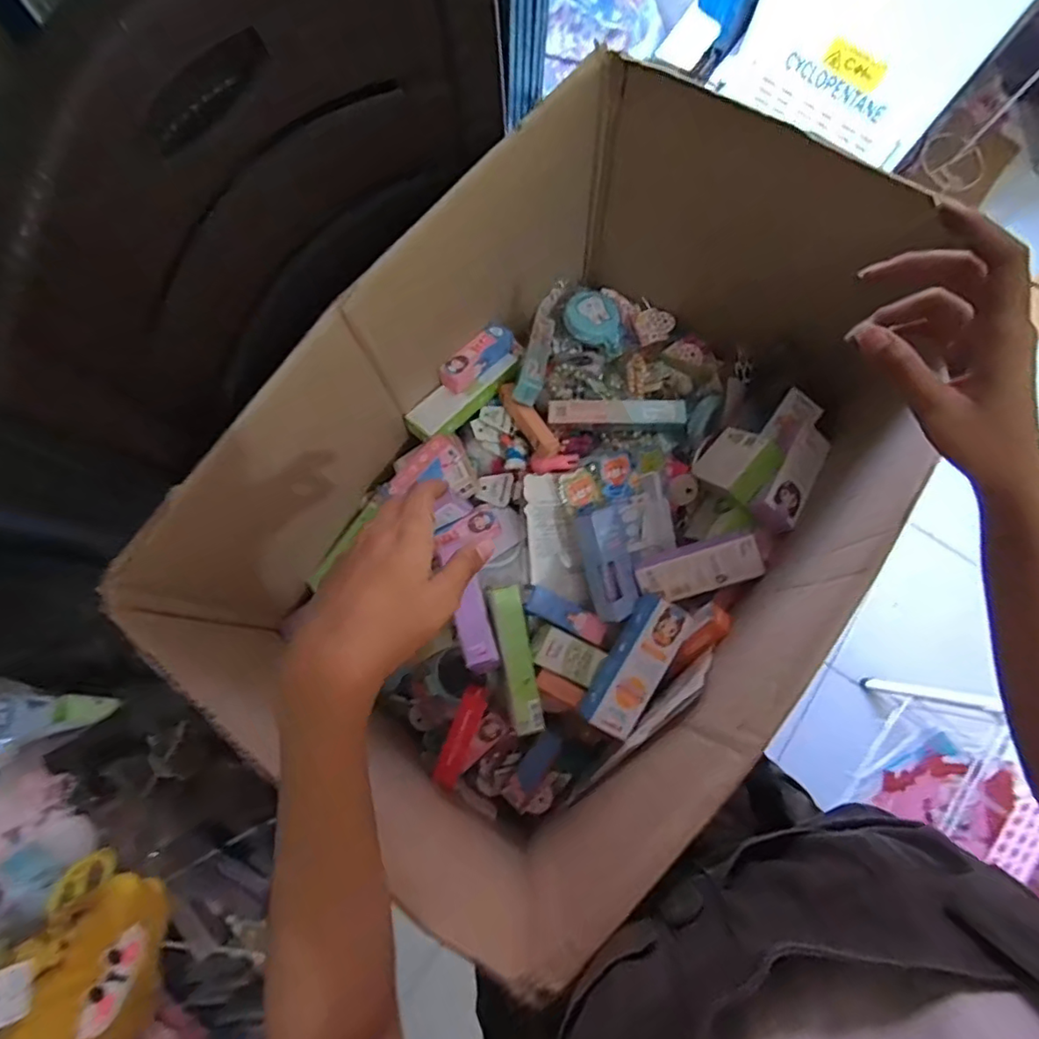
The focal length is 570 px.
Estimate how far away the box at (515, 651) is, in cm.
49.5
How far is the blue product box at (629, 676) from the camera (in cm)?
49.9
